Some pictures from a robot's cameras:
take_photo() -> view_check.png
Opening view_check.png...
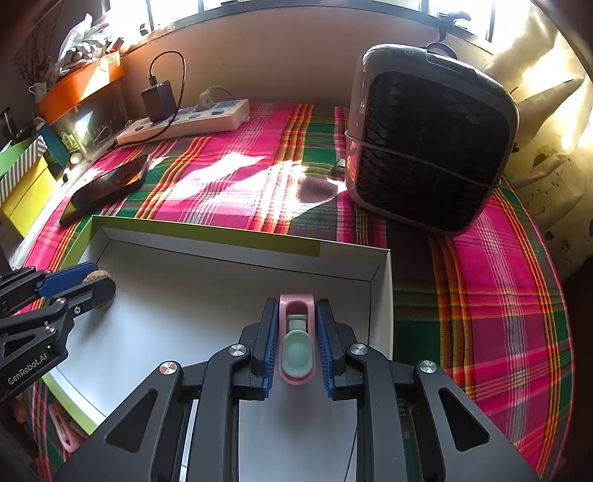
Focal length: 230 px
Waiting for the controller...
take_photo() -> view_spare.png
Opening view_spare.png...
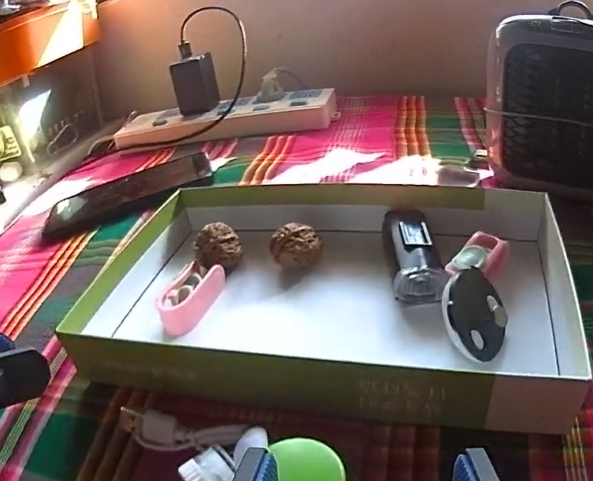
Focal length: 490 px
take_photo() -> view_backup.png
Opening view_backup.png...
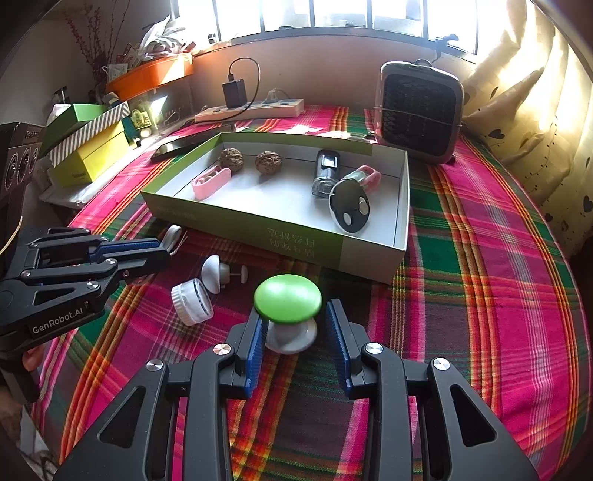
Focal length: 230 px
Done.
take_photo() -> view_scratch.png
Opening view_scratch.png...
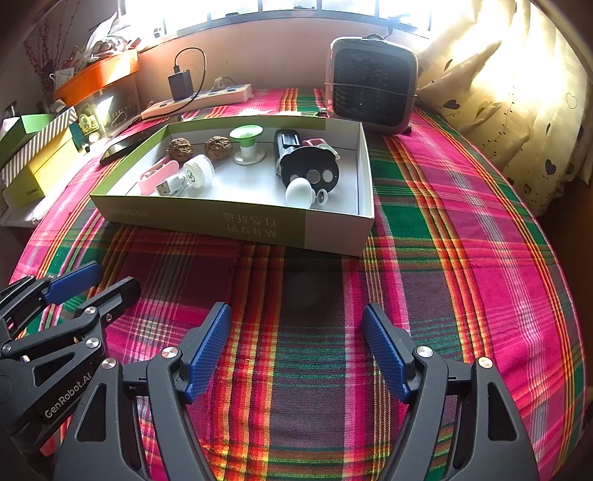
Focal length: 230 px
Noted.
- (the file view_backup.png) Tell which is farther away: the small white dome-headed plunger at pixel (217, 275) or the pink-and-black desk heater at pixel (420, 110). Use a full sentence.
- Ranking the small white dome-headed plunger at pixel (217, 275) and the pink-and-black desk heater at pixel (420, 110) by depth, the farther comes out as the pink-and-black desk heater.
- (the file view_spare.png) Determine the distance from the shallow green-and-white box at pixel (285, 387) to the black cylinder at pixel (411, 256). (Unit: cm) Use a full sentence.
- The segment joining the shallow green-and-white box at pixel (285, 387) and the black cylinder at pixel (411, 256) has a length of 9.9 centimetres.
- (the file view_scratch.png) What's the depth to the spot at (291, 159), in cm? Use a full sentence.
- Along the camera's viewing axis, the spot at (291, 159) is 16.6 centimetres out.
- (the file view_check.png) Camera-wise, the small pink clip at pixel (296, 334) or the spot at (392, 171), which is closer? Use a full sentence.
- The nearer to the camera, of the small pink clip at pixel (296, 334) and the spot at (392, 171), is the small pink clip at pixel (296, 334).
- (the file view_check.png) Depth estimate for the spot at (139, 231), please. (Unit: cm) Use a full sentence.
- The spot at (139, 231) appears at a camera distance of 14.6 centimetres.
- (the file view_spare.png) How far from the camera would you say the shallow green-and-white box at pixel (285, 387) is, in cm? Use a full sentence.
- Measured from the camera, the shallow green-and-white box at pixel (285, 387) is 19.1 centimetres away.
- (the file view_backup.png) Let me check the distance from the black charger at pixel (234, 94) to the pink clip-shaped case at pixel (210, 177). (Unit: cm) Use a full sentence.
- The distance of the black charger at pixel (234, 94) from the pink clip-shaped case at pixel (210, 177) is about 32.2 centimetres.
